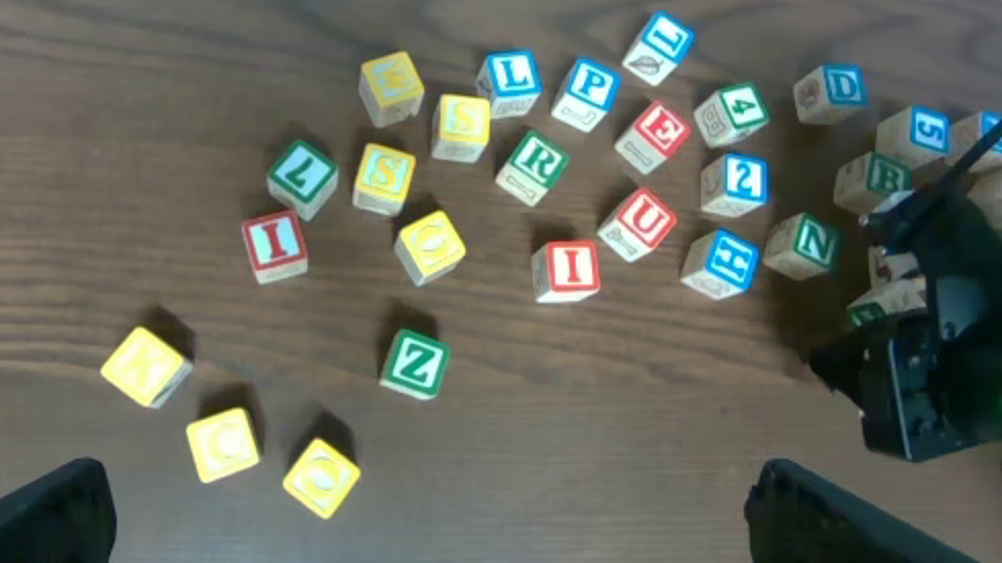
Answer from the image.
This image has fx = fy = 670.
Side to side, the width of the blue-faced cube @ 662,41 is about 3.2 cm.
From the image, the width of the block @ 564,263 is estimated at 3.8 cm.
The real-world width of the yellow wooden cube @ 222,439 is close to 3.1 cm.
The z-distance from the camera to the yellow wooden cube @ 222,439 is 33.5 cm.
